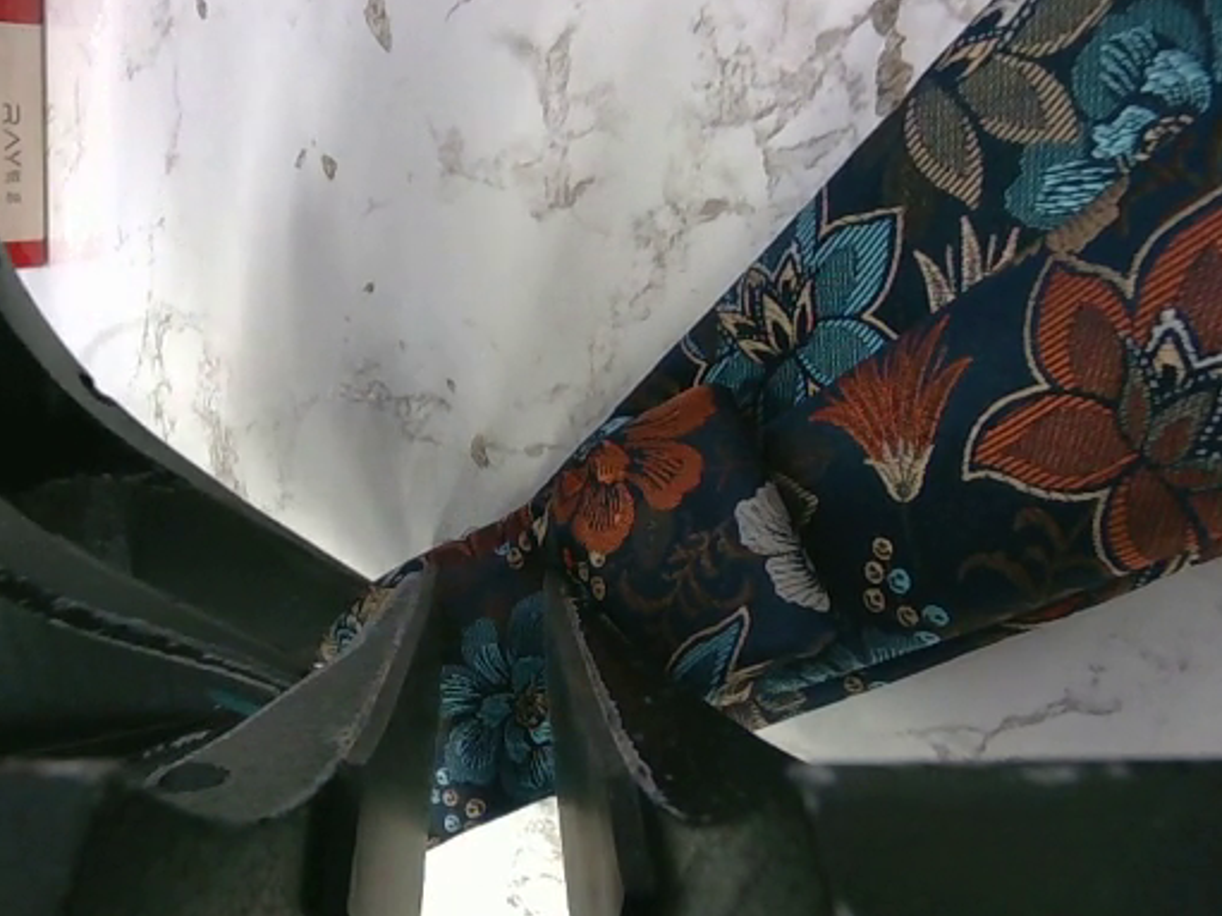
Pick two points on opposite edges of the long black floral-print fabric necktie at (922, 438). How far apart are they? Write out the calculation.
Real span ≈ 5.4 cm
Edges: (754, 264), (1084, 606)
Span in pixels = √((1084 − 754)² + (606 − 264)²) = 475 px
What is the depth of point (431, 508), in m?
0.198
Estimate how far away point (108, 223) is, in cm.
30.1
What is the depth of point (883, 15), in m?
0.105
